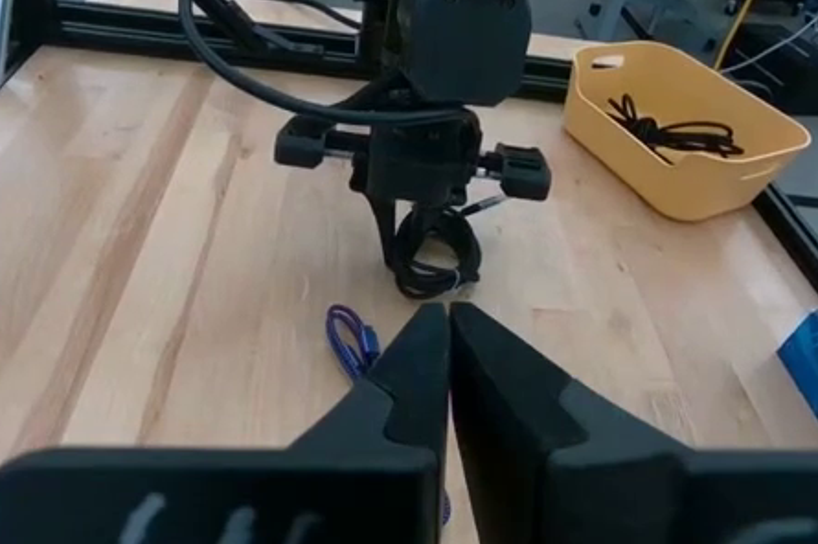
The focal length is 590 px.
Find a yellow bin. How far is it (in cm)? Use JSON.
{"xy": [701, 186], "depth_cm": 48.8}
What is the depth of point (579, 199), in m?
0.524
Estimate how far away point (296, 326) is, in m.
0.379
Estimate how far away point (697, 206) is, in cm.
50.3
